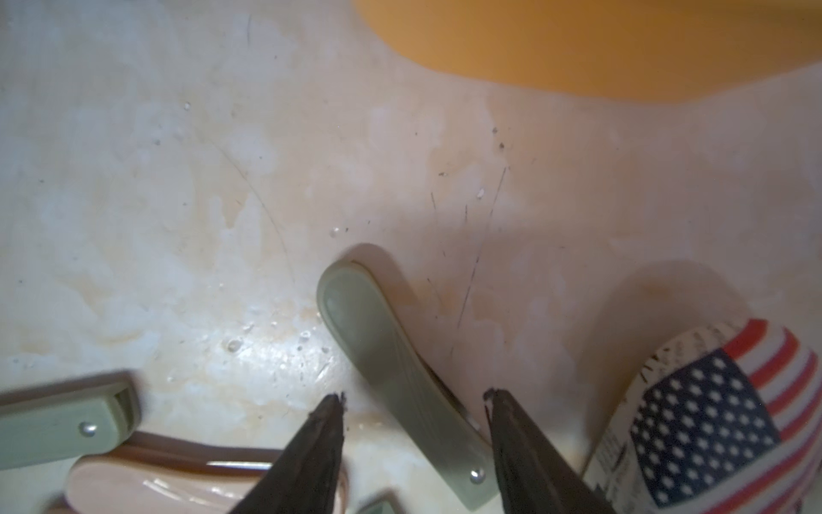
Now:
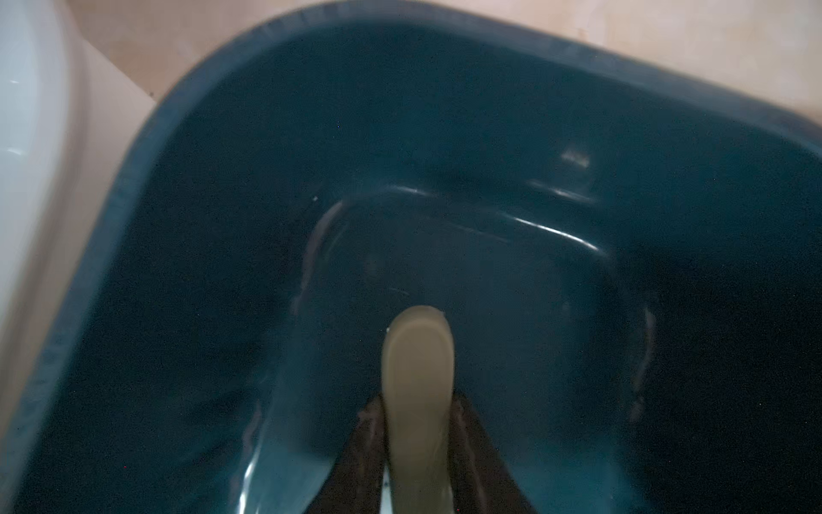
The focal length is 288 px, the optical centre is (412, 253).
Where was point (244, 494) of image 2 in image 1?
out of view
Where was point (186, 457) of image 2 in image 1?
out of view
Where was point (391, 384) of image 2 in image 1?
moved
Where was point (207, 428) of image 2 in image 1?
out of view
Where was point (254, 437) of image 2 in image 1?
out of view
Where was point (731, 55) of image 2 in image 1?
out of view
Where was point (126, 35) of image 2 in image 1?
out of view
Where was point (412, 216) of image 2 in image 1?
out of view
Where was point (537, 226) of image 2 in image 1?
out of view
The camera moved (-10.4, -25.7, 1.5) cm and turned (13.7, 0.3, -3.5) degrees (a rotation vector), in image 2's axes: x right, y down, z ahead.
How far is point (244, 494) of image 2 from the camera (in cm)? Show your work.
In image 1: out of view, so can't triangulate
Estimated depth: about 10.5 cm
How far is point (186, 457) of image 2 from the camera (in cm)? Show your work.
In image 1: out of view, so can't triangulate
Estimated depth: about 8.3 cm
